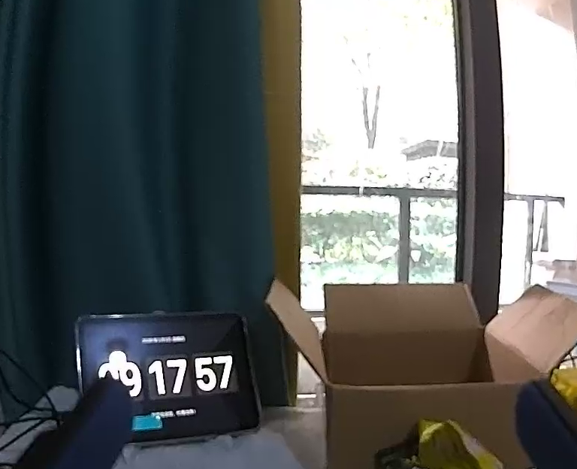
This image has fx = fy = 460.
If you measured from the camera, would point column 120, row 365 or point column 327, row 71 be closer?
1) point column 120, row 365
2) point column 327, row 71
1
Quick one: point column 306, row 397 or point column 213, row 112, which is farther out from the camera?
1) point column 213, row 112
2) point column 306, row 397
2
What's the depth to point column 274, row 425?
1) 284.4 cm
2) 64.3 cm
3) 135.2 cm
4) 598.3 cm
2
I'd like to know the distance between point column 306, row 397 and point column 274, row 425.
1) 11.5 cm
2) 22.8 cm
1
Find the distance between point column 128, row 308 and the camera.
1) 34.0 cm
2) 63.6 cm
2
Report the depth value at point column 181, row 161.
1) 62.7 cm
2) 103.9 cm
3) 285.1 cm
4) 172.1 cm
1
